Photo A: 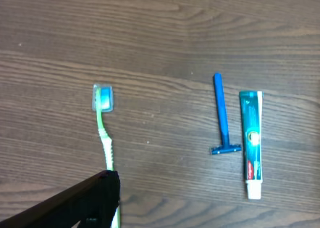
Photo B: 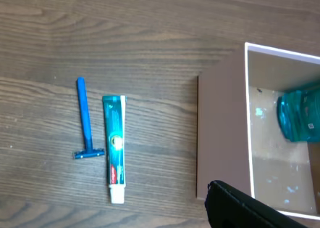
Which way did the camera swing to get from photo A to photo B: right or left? right
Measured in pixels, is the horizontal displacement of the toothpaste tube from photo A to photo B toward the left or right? left
